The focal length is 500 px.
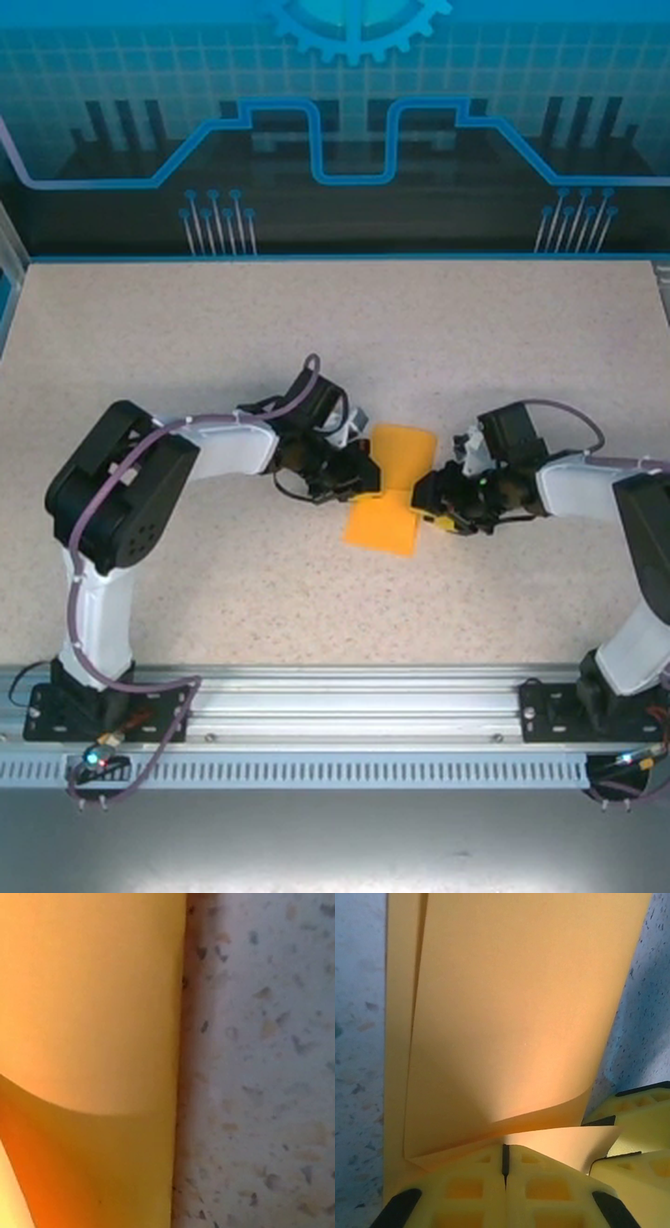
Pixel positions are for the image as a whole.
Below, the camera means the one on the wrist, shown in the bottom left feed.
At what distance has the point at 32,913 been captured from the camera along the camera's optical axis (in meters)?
0.089

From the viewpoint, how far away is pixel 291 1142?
2.78 inches

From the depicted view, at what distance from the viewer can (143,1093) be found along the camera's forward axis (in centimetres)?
8.4

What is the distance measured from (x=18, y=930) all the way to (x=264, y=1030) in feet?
0.167

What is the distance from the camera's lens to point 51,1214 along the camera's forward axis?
11.2cm

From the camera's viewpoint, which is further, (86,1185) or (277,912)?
(86,1185)

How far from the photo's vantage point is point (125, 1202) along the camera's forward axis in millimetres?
94

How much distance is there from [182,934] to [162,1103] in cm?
2.7

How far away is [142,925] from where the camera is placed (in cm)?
7.5

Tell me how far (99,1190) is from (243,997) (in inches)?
1.99

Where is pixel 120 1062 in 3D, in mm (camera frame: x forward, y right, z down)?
(84, -8, 1)

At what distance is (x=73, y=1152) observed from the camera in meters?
0.099

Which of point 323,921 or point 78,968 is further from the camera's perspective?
point 78,968

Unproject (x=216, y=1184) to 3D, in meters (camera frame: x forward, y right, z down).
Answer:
(0.081, 0.008, 0.020)

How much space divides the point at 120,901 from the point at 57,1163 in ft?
0.185

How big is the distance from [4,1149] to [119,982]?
6.0cm

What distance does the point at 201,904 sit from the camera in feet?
0.230

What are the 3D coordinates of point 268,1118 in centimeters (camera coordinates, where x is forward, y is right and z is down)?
(7.2, 1.4, 0.8)

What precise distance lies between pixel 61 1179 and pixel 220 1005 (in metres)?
0.056

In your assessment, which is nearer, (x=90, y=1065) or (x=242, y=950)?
(x=242, y=950)

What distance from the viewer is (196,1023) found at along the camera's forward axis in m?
0.076
